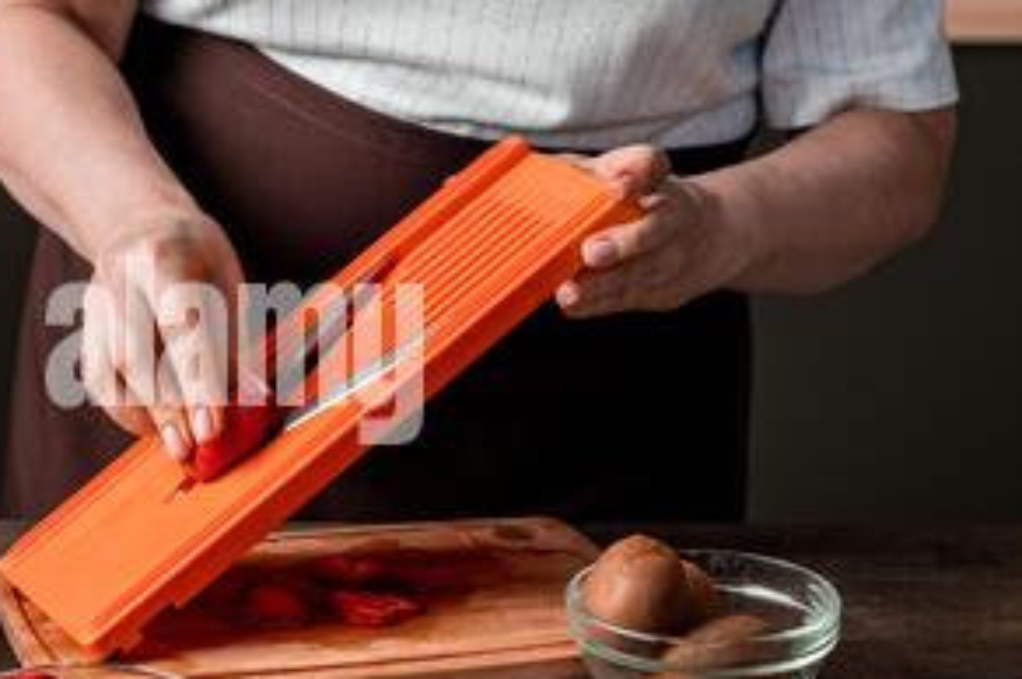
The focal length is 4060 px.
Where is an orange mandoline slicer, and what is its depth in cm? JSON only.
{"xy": [218, 519], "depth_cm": 182.4}
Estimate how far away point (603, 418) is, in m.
2.192
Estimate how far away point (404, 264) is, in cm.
190.9
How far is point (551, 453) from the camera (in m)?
2.183
